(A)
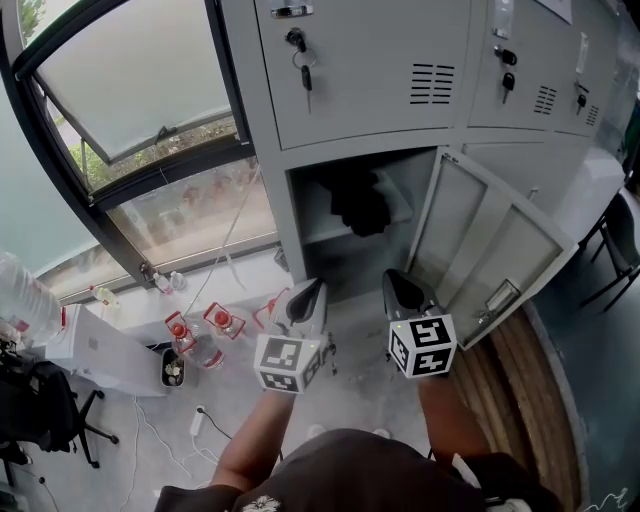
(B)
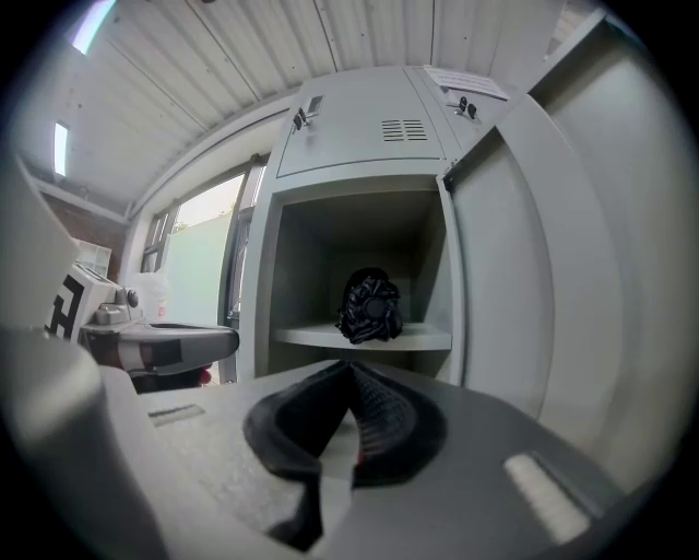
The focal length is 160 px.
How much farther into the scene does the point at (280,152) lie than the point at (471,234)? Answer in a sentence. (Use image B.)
The point at (280,152) sits 3.8 inches further back.
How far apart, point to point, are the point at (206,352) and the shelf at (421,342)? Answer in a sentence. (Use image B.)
I'd say 9.7 inches.
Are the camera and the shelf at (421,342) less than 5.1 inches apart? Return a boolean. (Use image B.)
false
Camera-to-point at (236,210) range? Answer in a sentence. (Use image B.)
It's roughly 44.4 inches from the lens.
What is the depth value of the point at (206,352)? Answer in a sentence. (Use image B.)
The point at (206,352) sits about 4.5 inches away.
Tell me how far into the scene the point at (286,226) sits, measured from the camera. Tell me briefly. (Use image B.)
11.1 inches.
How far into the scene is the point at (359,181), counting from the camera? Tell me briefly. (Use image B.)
Roughly 8.2 inches from the viewpoint.
